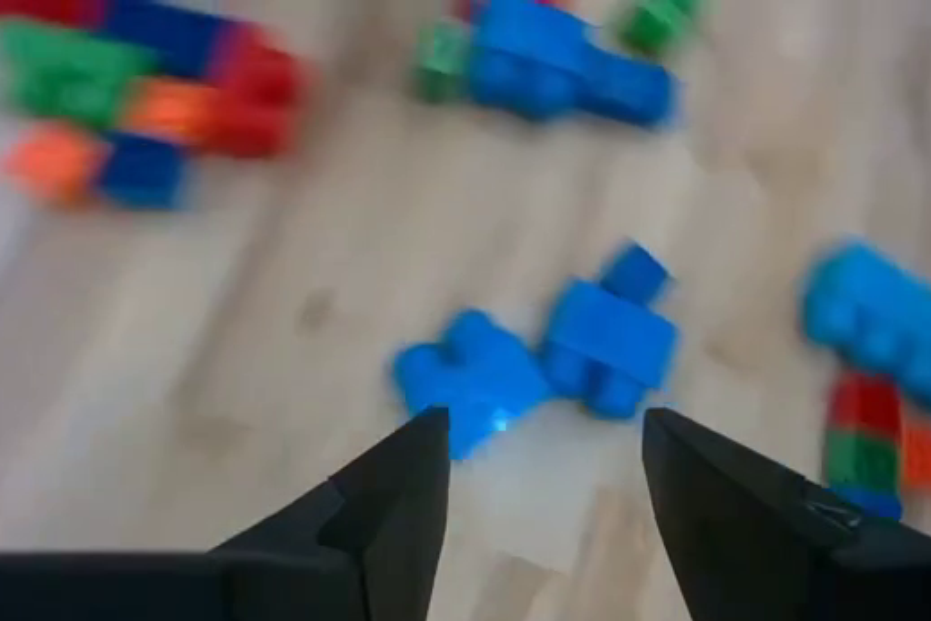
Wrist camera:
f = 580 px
If the camera rolled a half turn around its lens axis, which side of the image would the larger blue block seen at (609, 343) be on, left or right?
Left
To close the horizontal gap between the chunky blue brick seen at (876, 314) and the gripper by moving only the gripper, should it be shifted right or left?
Right
If a horizontal line sweeps down the photo from its top edge, which would it touch first, the chunky blue brick seen at (876, 314) or the blue two-stud block seen at (142, 171)?
The blue two-stud block
In image terms, which way, left or right, should the gripper shift to go from the blue two-stud block seen at (142, 171) over to the chunky blue brick seen at (876, 314)?
Right
If you rotated the image a half turn, which side of the blue two-stud block seen at (142, 171) would the larger blue block seen at (609, 343) be on, right or left?
Left
If y grows downward from the top of the photo, does the larger blue block seen at (609, 343) have a bigger y than the blue two-stud block seen at (142, 171)?
Yes
